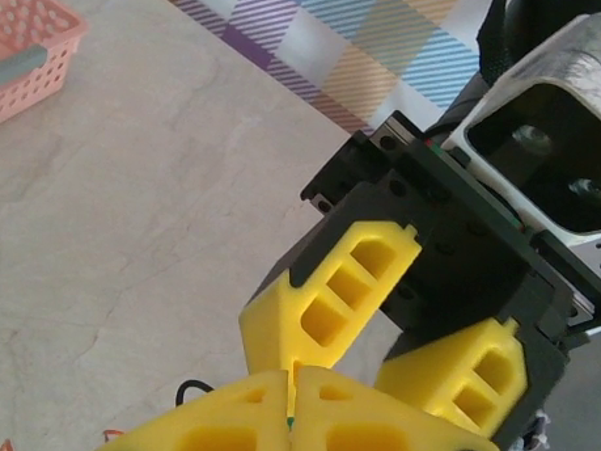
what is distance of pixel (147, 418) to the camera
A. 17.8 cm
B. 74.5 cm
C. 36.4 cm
C. 36.4 cm
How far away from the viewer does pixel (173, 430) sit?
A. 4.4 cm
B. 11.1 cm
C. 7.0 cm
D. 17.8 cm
C. 7.0 cm
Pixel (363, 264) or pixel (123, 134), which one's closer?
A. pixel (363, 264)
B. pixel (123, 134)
A. pixel (363, 264)
